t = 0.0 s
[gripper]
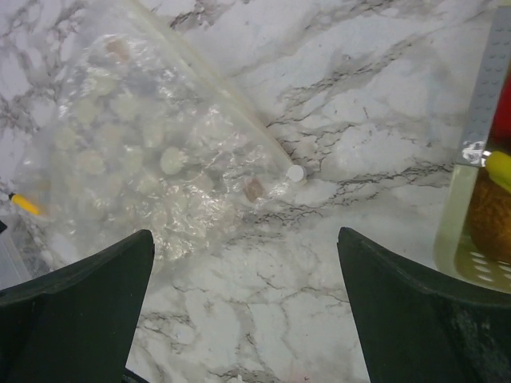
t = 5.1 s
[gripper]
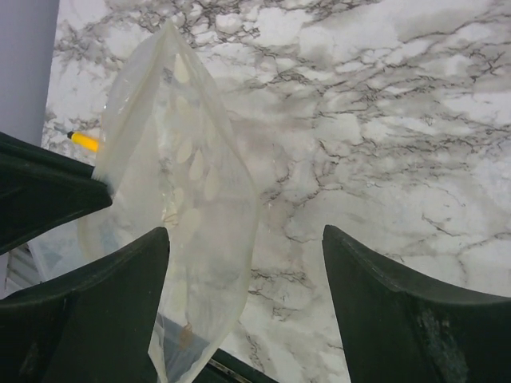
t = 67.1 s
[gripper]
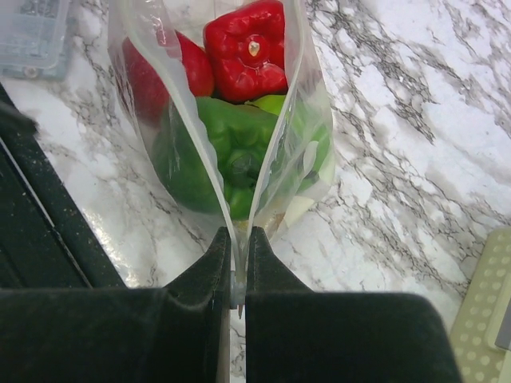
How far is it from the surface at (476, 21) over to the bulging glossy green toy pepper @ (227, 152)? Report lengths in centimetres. 47.2 cm.
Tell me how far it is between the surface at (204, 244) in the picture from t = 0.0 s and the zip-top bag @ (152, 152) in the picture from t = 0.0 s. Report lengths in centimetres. 13.5 cm.
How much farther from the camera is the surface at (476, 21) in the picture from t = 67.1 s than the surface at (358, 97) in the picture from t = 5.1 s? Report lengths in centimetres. 15.1 cm.
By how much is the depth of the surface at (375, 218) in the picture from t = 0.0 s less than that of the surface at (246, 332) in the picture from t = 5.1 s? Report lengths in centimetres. 6.9 cm.
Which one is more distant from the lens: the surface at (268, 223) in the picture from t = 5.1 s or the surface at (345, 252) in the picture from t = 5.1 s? The surface at (268, 223) in the picture from t = 5.1 s.
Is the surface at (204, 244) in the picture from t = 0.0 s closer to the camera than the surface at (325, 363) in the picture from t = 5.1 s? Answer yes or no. No.
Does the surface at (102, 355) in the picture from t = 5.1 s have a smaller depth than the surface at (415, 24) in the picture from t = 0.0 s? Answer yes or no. Yes.
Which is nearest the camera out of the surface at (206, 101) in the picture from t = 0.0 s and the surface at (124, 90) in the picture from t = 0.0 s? The surface at (206, 101) in the picture from t = 0.0 s.
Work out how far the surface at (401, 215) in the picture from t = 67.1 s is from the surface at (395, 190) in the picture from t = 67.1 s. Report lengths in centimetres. 2.8 cm.
